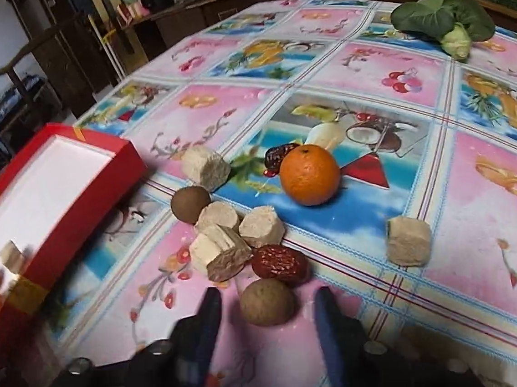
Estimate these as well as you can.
Width of the orange at column 308, row 171 please. A rough figure will do.
=> 3 cm
Where along the depth axis is the round brown fruit at column 189, row 202, counting from the camera? A rough figure will do.
=> 16 cm
What's the depth of the orange at column 308, row 171 in this frame? A rough figure will do.
=> 14 cm
